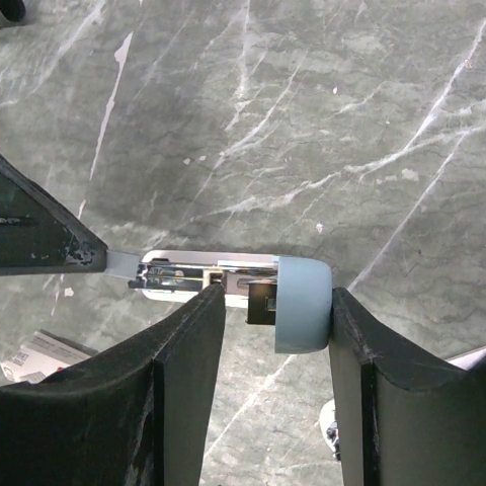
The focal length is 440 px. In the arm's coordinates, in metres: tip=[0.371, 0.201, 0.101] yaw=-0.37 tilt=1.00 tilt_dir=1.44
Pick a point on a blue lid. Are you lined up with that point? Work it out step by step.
Blue lid: pixel (303, 304)
Going straight down, the gripper lands at: (275, 296)
Error right in the image: about 0.010 m
Error up in the image: about -0.003 m
Image right, in the arm's axes = (cos(yaw), sin(yaw)) = (cos(-0.37), sin(-0.37)) = (0.932, -0.362)
Image up, in the arm's axes = (-sin(yaw), cos(yaw)) = (0.362, 0.932)
Move = error right * image right + error up * image up = 0.010 * (0.932, -0.362) + (-0.003) * (0.362, 0.932) = (0.008, -0.006) m
Target = tip + move = (0.371, 0.201) + (0.008, -0.006) = (0.379, 0.195) m
Distance to move = sqrt(0.008^2 + (-0.006)^2) = 0.010 m
Lined up (within 0.02 m)? 0.010 < 0.02, so yes
